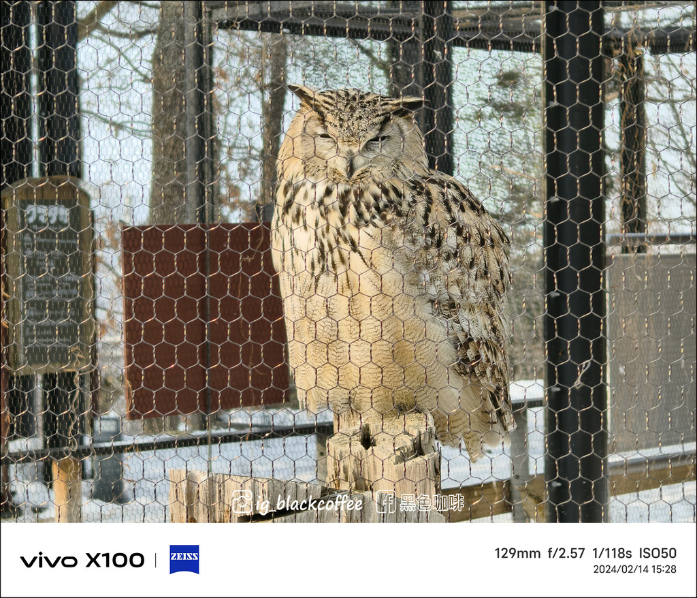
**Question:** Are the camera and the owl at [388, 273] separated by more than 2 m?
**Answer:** no

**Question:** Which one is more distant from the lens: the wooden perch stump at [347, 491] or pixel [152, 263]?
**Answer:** pixel [152, 263]

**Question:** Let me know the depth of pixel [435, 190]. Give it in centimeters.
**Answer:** 156.8 cm

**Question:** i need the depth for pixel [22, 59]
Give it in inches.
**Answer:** 66.8 in

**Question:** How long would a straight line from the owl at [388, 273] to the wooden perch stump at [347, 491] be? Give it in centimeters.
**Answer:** 34.3 cm

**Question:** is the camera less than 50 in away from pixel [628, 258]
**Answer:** no

